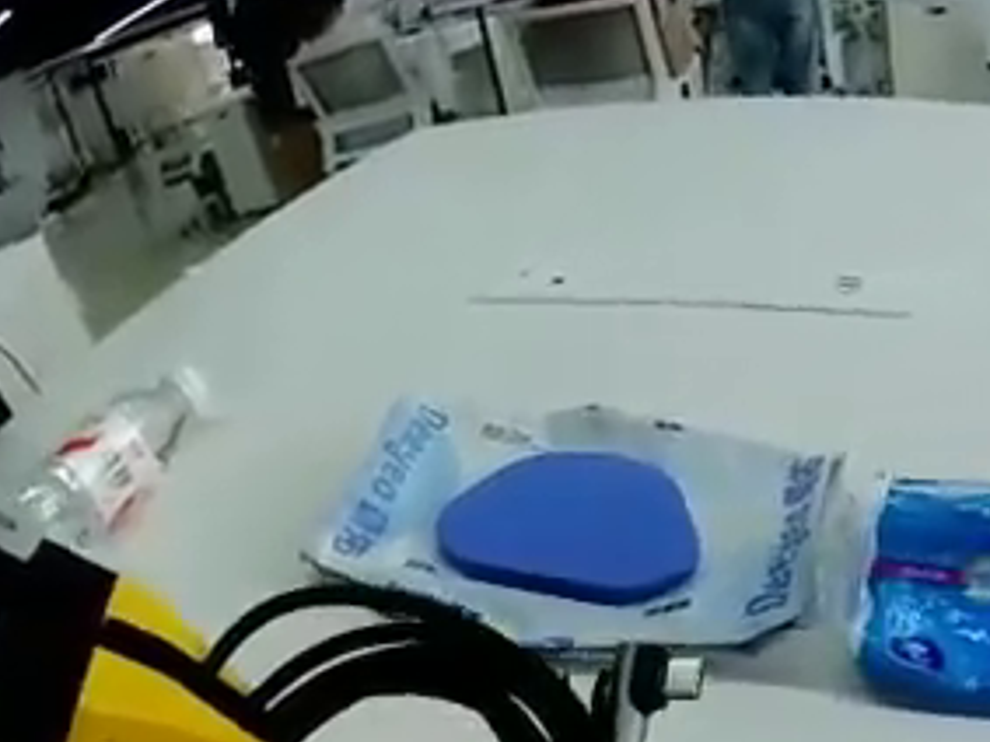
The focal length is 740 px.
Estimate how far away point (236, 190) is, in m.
3.943
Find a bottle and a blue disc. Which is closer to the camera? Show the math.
Bottle: pixel (103, 474), depth: about 36.8 cm
Blue disc: pixel (582, 526), depth: about 29.5 cm
Comparison: 29.5 < 36.8
Closer to the camera: blue disc
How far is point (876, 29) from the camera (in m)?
2.440
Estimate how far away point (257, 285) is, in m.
0.658
